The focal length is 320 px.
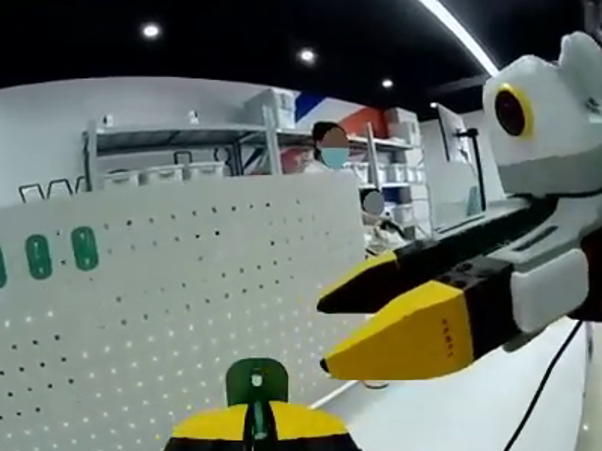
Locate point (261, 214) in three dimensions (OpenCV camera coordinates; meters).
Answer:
(-0.050, -0.014, 0.410)

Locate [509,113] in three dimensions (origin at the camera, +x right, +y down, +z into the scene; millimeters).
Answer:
(102, -55, 124)

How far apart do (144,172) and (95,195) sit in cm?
201.3

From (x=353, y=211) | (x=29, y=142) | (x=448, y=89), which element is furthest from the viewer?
(x=448, y=89)

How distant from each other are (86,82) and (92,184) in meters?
1.271

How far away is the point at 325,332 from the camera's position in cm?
48.1

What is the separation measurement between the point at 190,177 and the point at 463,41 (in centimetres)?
296.5

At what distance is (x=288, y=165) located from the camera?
353.3 centimetres

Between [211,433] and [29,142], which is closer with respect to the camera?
[211,433]

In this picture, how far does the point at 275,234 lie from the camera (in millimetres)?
423

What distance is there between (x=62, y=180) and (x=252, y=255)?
2497 millimetres

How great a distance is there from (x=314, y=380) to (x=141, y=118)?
109.97 inches

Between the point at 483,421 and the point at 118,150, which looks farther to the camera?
the point at 118,150

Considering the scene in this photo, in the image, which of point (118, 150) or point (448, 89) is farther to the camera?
point (448, 89)

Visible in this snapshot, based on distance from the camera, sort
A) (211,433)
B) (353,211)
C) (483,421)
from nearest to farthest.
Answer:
(211,433) → (483,421) → (353,211)

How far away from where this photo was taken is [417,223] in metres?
4.757

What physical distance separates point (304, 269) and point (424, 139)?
6184 millimetres

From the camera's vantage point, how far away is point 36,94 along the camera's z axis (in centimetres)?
185.0

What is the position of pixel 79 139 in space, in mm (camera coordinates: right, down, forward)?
(-1807, -776, 2131)

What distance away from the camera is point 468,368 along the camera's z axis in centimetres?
50.8

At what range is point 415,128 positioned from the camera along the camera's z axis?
493.7 centimetres

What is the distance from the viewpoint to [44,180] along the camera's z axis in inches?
75.95

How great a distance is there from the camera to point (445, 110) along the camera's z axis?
183.7 centimetres
